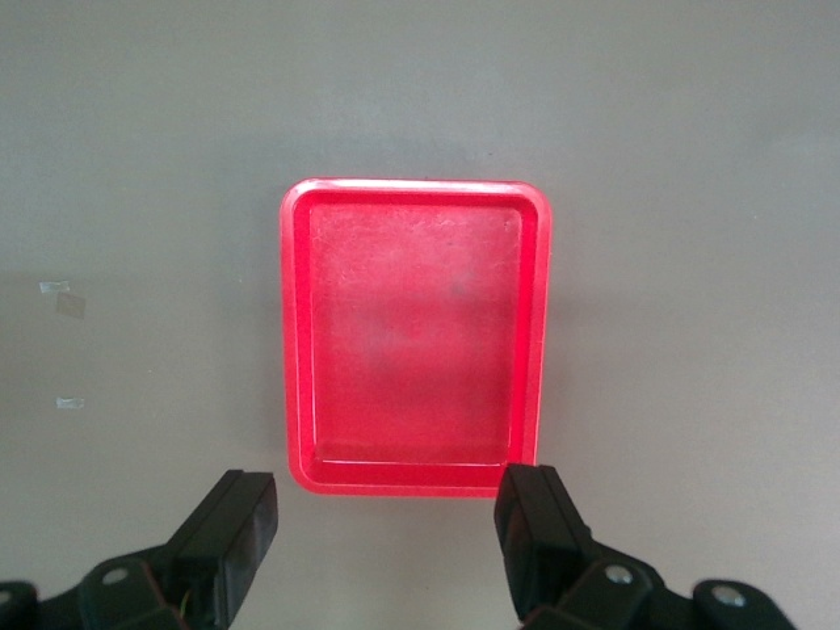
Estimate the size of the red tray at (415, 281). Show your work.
Actual size ≈ 33.1 cm
Edges: (410, 496), (416, 182)
Size in the image = sqrt((416 - 410)^2 + (496 - 182)^2) = 314 px
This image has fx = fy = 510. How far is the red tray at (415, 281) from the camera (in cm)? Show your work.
Depth = focal length * actual size / size in the image = 510 * 33.1 / 314 = 53.8 cm
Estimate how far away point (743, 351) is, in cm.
54.4
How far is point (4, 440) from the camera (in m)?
0.57
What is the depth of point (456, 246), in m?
0.53
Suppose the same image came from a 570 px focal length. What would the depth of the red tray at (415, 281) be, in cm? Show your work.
Depth = focal length * actual size / size in the image = 570 * 33.1 / 314 = 60.1 cm
